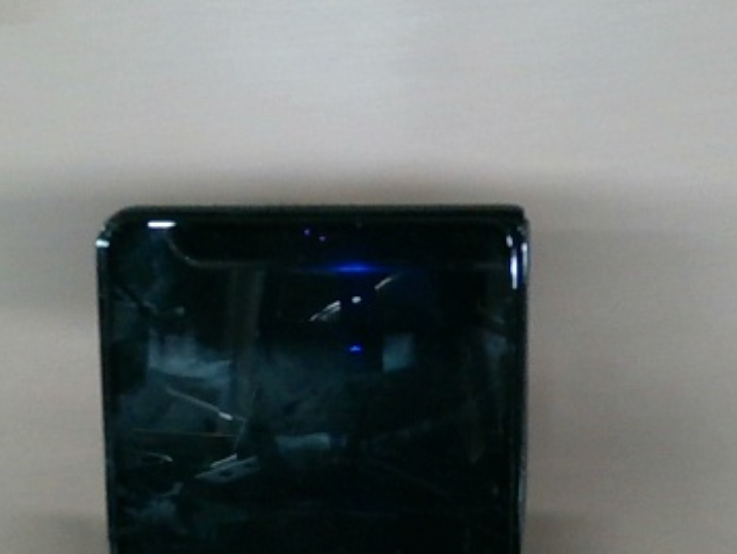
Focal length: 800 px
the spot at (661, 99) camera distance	165 millimeters.
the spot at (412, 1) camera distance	163 millimeters.
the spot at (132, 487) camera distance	131 millimeters.
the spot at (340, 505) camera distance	130 millimeters.
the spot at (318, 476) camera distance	129 millimeters.
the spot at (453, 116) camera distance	167 millimeters.
